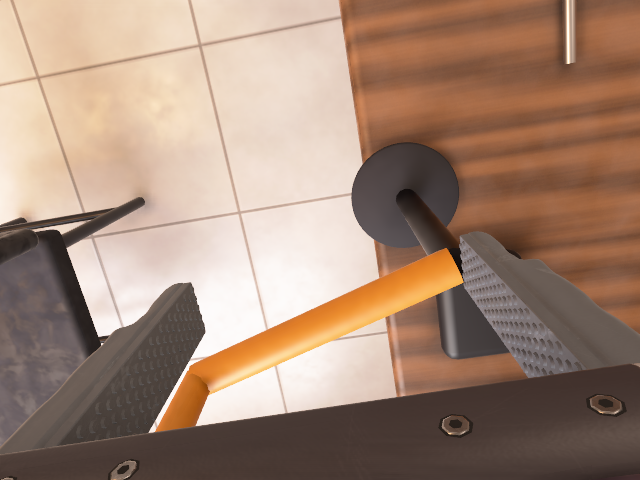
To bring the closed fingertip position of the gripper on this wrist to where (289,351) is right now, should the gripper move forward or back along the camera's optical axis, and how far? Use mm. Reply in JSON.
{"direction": "forward", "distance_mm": 118}

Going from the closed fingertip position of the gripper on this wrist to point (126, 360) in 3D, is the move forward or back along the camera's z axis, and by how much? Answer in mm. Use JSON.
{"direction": "back", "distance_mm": 56}

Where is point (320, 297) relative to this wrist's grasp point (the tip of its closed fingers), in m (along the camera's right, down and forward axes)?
(-0.002, 0.156, 1.168)

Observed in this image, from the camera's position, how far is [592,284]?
1.732 ft

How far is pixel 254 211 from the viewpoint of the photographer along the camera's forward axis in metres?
1.278

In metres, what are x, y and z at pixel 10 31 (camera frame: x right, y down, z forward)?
(-0.803, -0.541, 1.155)

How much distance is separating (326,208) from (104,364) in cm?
115.2

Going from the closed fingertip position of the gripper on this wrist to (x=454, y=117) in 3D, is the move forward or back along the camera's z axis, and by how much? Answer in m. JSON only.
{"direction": "forward", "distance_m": 0.291}

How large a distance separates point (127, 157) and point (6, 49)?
1.310 feet

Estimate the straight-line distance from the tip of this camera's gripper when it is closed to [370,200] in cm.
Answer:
31.8

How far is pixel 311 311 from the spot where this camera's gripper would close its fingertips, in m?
0.125

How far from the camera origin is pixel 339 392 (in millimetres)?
1452

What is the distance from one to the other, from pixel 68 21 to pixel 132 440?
1.368m

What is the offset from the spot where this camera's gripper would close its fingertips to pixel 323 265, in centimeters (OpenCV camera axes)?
(0.7, 5.7, 113.6)

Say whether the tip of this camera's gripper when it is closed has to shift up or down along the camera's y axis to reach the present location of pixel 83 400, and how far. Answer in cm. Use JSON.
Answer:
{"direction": "down", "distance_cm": 2.2}

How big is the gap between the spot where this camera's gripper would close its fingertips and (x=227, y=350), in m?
0.160

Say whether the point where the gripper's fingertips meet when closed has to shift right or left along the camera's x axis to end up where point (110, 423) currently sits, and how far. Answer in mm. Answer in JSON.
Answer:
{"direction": "left", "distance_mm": 58}

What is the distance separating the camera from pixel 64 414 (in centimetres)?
10.6

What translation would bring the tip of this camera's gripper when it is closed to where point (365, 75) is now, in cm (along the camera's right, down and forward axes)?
(4.5, -19.1, 28.2)

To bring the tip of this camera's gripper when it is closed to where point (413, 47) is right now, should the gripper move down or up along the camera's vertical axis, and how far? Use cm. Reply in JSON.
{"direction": "up", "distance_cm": 21.6}
